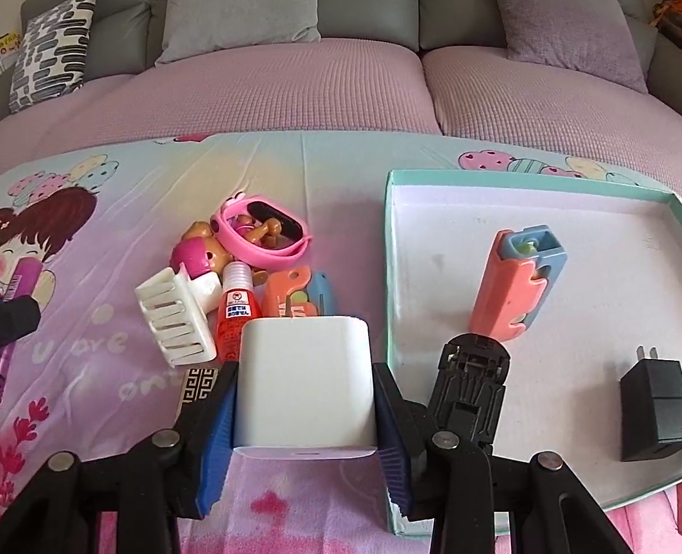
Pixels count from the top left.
Query: What depth would a depth sensor at the camera report for the surface at <345, 490>?
Result: approximately 0.15 m
Query: Estimate the camera's range to the surface at <542, 151>.
Result: approximately 0.33 m
Query: Which is the more faraway one, the surface at <454, 143> or the surface at <241, 506>?
Result: the surface at <454, 143>
Query: need distance the surface at <504, 177> to the surface at <454, 143>
Result: approximately 0.11 m
Query: Compute the depth of the surface at <357, 58> in camera coordinates.
Result: approximately 0.59 m
Query: What's the as-the-crow-flies distance from the surface at <241, 506> to the surface at <357, 58>?
Result: approximately 0.69 m
Query: distance from camera to the surface at <504, 177>?
Result: approximately 0.25 m
